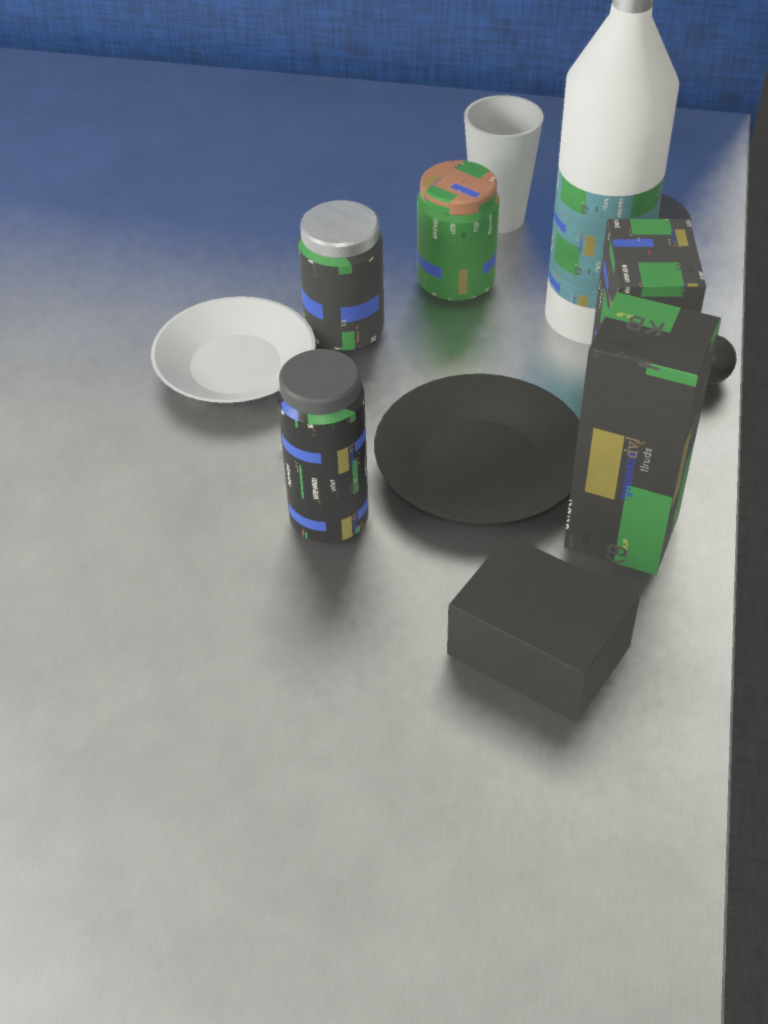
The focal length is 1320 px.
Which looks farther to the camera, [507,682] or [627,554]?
[627,554]

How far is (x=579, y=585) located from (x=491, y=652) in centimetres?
7.7

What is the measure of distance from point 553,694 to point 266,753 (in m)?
0.200

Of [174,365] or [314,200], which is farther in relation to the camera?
[314,200]

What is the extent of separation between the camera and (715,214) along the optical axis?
1317 millimetres

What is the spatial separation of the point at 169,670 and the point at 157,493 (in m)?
0.178

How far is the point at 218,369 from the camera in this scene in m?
1.162

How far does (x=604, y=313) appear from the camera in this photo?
3.455 feet

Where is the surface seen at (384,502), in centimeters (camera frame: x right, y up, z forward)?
(0.0, 0.8, 105.4)

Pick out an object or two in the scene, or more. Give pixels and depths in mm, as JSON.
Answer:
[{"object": "plate", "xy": [478, 448], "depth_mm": 1089}]

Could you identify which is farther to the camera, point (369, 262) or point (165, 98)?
point (165, 98)

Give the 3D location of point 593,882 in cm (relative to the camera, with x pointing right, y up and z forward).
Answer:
(13.1, -23.2, 82.8)

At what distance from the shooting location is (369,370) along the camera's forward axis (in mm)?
1164

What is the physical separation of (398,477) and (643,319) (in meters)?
0.249

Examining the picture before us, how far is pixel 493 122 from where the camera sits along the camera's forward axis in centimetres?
127.5

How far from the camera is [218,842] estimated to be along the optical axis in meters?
0.851

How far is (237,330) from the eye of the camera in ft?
3.922

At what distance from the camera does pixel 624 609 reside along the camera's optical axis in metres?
0.903
